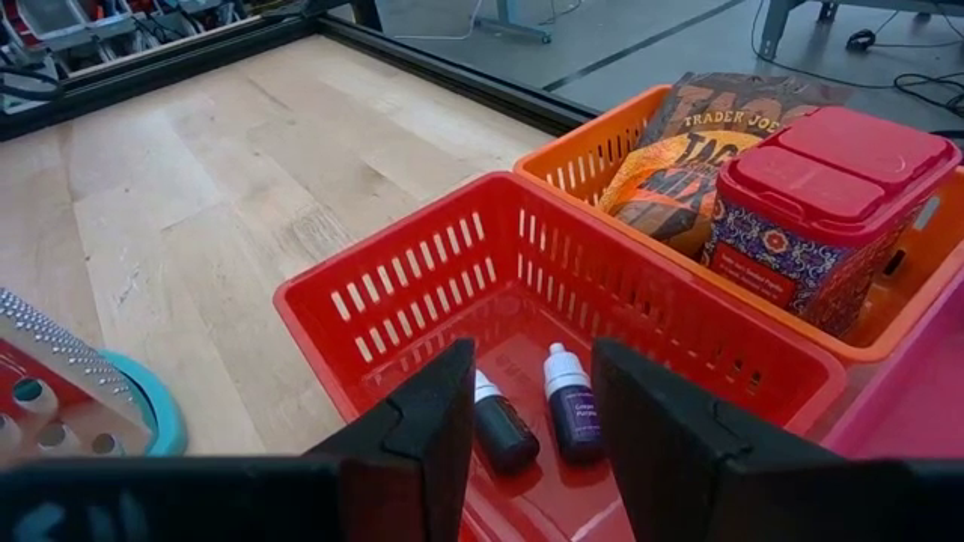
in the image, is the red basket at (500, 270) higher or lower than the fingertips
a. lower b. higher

b.

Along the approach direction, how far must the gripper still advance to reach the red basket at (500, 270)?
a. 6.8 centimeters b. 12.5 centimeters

b.

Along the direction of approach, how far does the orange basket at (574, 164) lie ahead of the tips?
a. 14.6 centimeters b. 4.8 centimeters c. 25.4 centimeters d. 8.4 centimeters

a.

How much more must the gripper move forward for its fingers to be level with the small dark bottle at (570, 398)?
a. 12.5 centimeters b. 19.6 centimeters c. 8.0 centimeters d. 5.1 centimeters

d.

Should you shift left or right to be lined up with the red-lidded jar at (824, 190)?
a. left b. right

b.

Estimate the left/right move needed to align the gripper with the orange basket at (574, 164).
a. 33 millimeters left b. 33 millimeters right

b.

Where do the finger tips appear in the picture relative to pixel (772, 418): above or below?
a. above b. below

a.

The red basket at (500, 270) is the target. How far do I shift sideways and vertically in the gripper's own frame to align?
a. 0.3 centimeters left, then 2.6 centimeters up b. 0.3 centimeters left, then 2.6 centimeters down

b.

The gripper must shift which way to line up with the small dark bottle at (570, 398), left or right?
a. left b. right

b.

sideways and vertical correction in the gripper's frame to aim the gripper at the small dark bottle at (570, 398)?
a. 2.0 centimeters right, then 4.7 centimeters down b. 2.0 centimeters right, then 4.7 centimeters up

a.

